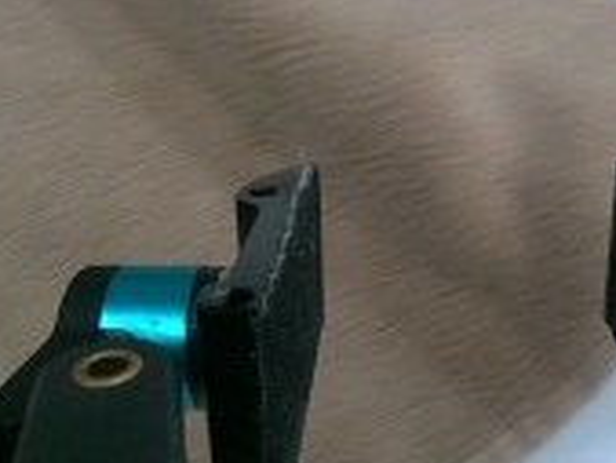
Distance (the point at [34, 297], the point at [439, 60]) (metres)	0.12
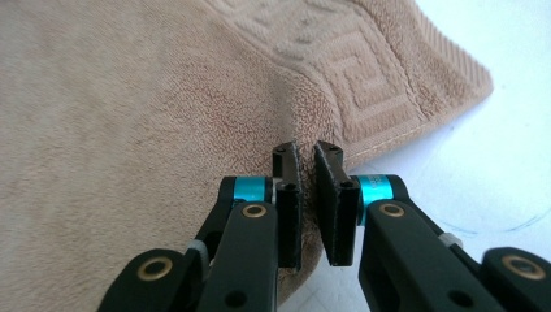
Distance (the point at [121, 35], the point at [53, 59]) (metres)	0.05
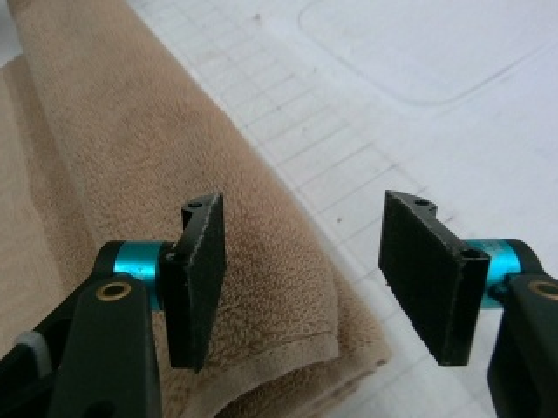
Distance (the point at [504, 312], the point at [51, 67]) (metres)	0.26
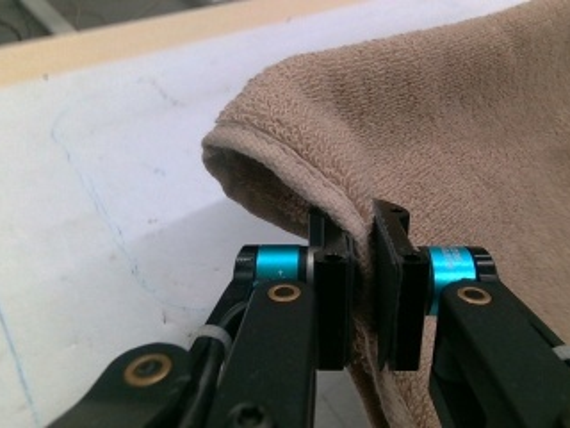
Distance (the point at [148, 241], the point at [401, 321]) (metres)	0.15
